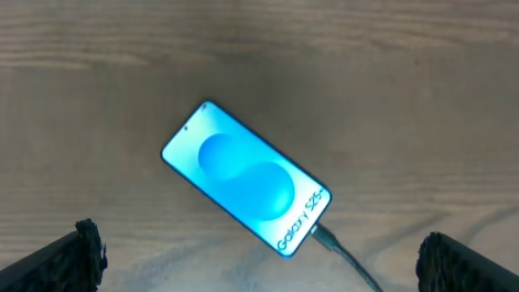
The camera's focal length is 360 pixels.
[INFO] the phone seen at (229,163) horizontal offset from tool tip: Left by 29 mm
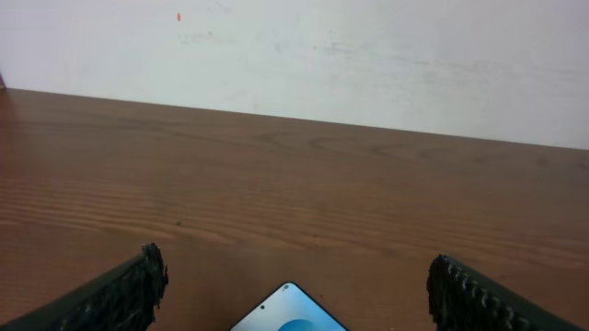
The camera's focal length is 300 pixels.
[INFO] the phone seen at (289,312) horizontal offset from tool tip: Left by 5 mm
